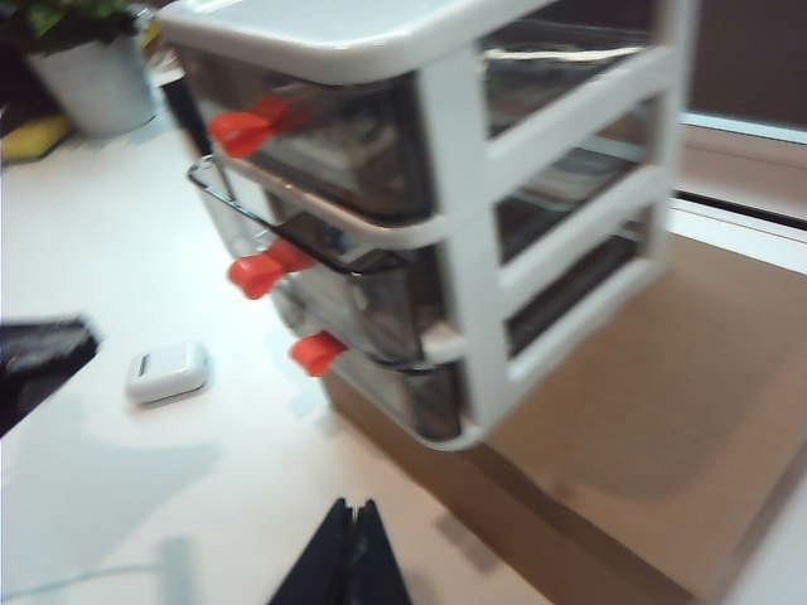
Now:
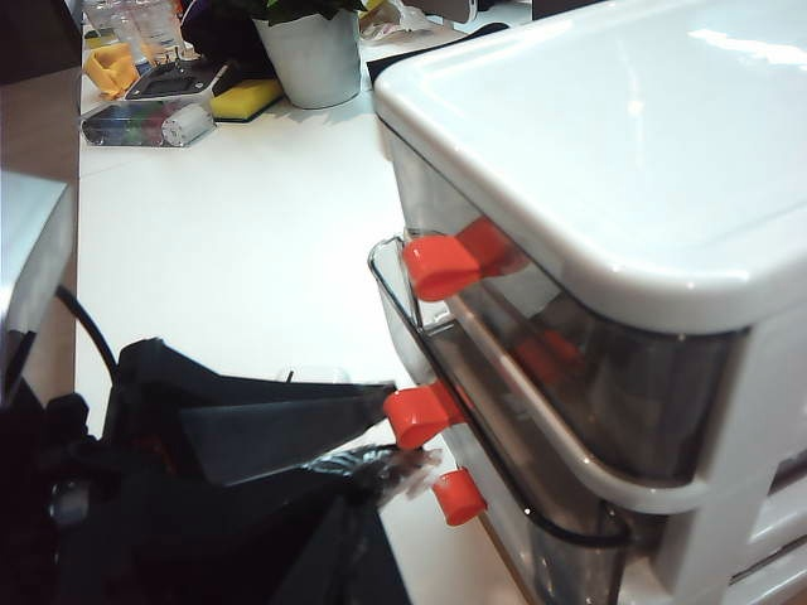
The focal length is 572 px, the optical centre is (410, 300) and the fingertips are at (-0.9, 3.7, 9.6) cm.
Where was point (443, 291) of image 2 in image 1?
[247, 148]
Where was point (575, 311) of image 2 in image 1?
[328, 104]
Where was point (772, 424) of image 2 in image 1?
[470, 161]
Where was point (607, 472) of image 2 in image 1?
[385, 227]
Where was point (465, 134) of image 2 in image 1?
[237, 17]
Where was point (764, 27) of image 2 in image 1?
out of view
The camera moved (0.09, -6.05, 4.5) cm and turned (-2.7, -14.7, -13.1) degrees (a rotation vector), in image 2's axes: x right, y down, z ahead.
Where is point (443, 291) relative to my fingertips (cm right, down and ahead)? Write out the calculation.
Match in image 1: (247, 148)
Lens distortion: small
With the camera's turn undone = (247, 148) rotated by (2.7, 14.7, 13.1) degrees = (436, 108)
Parallax in y = 108 - 291 = -183 px
Pixels from centre = 108 - 300 = -192 px
Depth = (focal length * move down - pixels from centre * move ahead) / parallax = (572 * (-6.05) - (-192) * 4.5) / (-183) = (-3460.6 - (-864)) / (-183) = -2596.6 / (-183) = 14.2 cm
Right of the camera = (x - centre x) * depth / focal length = (443 - 410) * 14.2 / 572 = 0.8 cm
Down from the camera = (y - centre y) * depth / focal length = (291 - 300) * 14.2 / 572 = -0.2 cm
From the fingertips = (right, down, depth) - fingertips = (0.8, -0.2, 14.2) - (-0.9, 3.7, 9.6) = (1.7, -3.9, 4.6) cm
Would closing now pinch that exact spot? no
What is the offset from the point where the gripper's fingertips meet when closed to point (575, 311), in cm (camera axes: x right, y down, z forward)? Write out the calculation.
Match in image 1: (328, 104)
Lens distortion: small
With the camera's turn undone = (328, 104) rotated by (2.7, 14.7, 13.1) degrees = (525, 75)
Parallax in y = 75 - 311 = -236 px
Pixels from centre = 75 - 300 = -225 px
Depth = (focal length * move down - pixels from centre * move ahead) / parallax = (572 * (-6.05) - (-225) * 4.5) / (-236) = (-3460.6 - (-1012.5)) / (-236) = -2448.1 / (-236) = 10.4 cm
Right of the camera = (x - centre x) * depth / focal length = (575 - 410) * 10.4 / 572 = 3.0 cm
Down from the camera = (y - centre y) * depth / focal length = (311 - 300) * 10.4 / 572 = 0.2 cm
From the fingertips = (right, down, depth) - fingertips = (3.0, 0.2, 10.4) - (-0.9, 3.7, 9.6) = (3.9, -3.5, 0.8) cm
Would closing now pinch that exact spot? no
